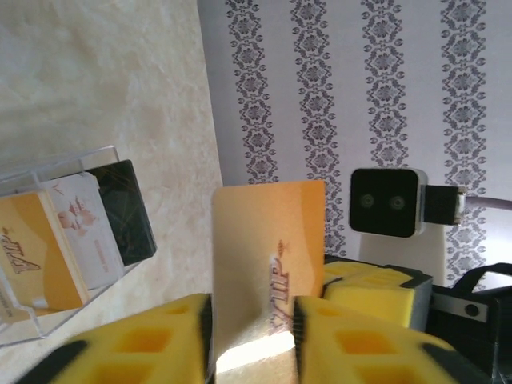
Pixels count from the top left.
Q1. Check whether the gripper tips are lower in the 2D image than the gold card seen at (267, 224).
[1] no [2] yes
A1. 2

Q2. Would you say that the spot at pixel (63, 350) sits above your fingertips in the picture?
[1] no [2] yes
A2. 1

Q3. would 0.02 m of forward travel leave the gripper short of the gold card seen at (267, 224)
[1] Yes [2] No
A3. 2

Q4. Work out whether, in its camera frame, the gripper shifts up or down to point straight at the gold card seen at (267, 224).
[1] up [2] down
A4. 1

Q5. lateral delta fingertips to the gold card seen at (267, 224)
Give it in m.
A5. 0.004 m right.

